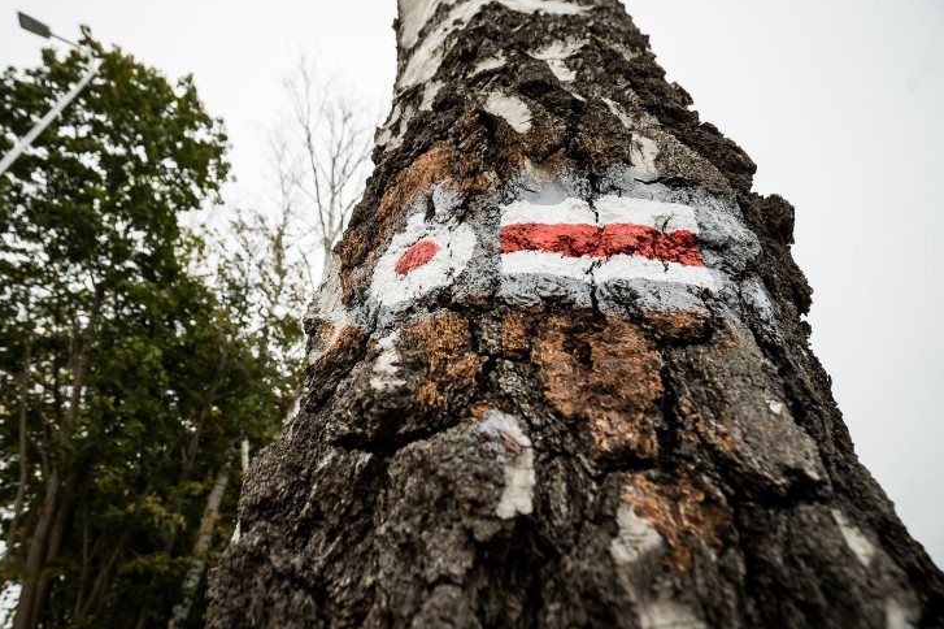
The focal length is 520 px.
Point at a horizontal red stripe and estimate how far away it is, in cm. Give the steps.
Position in the image: (603, 241)
Edges: (501, 235), (699, 251)
Span in the image = √((699 - 501)² + (251 - 235)²) = 199 px
Physical span ≈ 14.3 cm
Depth = focal length × physical span / span in the image = 520 × 14.3 / 199 = 37.4 cm
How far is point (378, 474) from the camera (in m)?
0.314
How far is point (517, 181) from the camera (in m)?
0.415
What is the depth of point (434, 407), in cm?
32.4
